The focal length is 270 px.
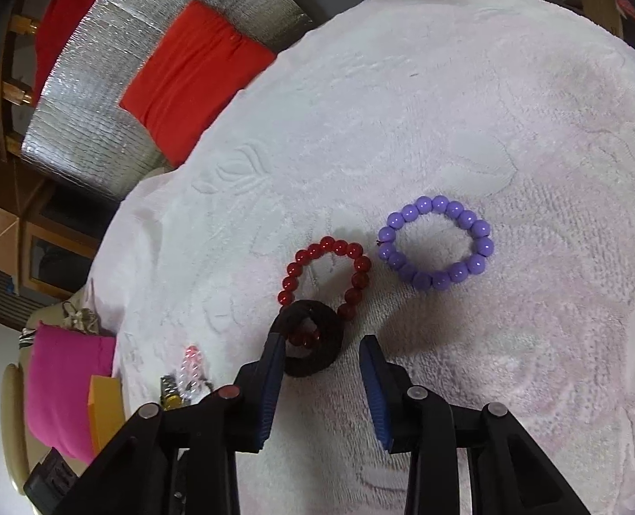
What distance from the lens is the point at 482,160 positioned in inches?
4.93

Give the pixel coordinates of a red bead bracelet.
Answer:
(314,250)

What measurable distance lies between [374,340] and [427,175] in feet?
0.326

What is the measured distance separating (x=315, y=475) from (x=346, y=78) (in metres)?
0.326

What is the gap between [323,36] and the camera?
32.3 centimetres

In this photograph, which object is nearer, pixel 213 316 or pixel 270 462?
pixel 270 462

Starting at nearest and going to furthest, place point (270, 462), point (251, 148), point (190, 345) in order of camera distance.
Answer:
point (270, 462) → point (190, 345) → point (251, 148)

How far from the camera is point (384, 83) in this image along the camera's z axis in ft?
0.633

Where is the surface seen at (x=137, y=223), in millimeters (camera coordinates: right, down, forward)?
(-379, -76, 484)

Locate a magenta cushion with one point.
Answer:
(60, 383)

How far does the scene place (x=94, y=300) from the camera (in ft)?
1.889

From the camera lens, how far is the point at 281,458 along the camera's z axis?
0.445 feet

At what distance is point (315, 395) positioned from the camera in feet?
0.455

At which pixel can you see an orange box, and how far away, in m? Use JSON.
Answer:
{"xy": [104, 405], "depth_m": 0.325}

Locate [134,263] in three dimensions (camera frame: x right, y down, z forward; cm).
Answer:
(-39.9, 0.8, 50.0)

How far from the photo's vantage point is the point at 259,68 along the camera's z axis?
0.540m

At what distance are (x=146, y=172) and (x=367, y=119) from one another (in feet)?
3.278

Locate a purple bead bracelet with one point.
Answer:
[476,263]

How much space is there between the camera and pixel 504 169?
115 mm

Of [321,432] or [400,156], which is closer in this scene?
[321,432]

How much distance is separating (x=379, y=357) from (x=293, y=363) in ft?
0.217

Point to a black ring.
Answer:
[327,355]
